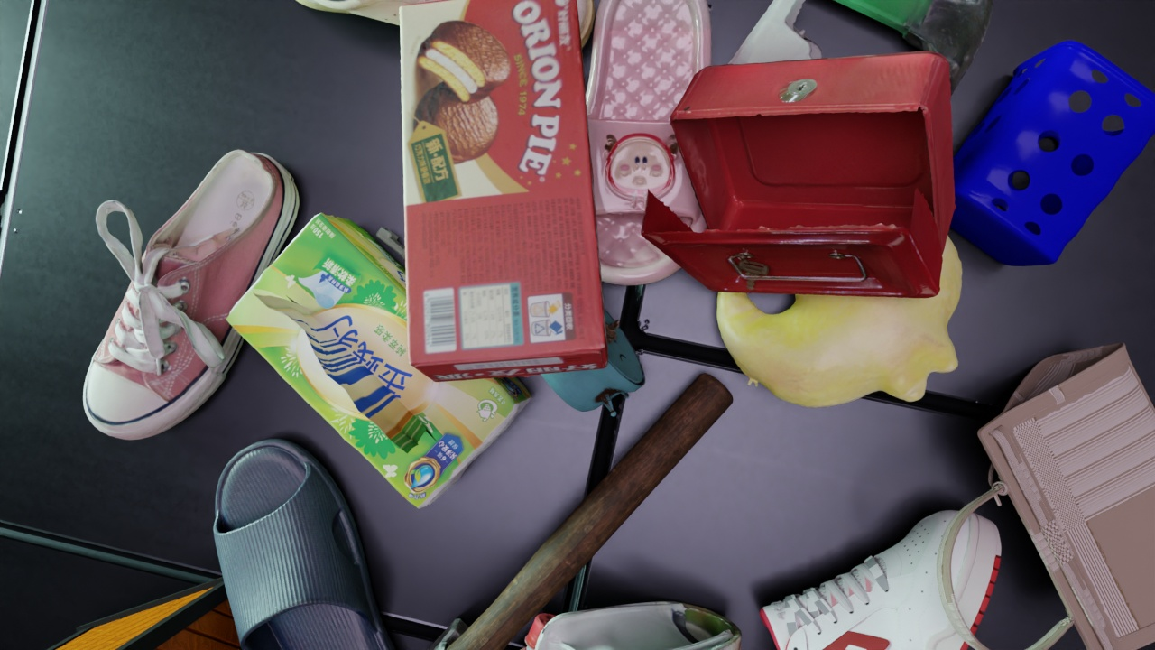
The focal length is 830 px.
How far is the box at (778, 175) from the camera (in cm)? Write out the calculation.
Opposite edges: (648, 198), (955, 198)
Actual span across the view ~ 18.9 cm
Span in the image = 955 - 648 = 307 px
Distance = focal length * actual span / span in the image = 830 * 18.9 / 307 = 51.1 cm
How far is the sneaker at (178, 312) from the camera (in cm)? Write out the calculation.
Opposite edges: (234, 150), (110, 437)
Actual span across the view ~ 22.5 cm
Span in the image = sqrt((234 - 110)**2 + (437 - 150)**2) = 313 px
Distance = focal length * actual span / span in the image = 830 * 22.5 / 313 = 59.7 cm
